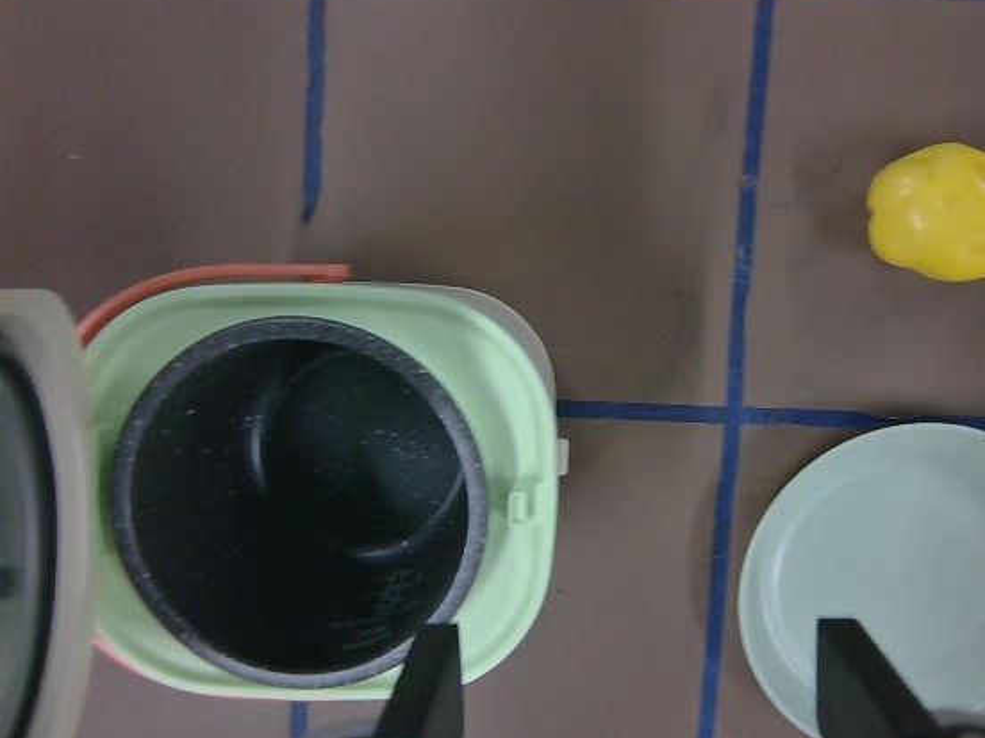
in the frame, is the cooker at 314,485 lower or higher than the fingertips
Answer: higher
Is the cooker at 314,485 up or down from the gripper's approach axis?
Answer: down
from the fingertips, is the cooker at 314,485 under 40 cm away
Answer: yes
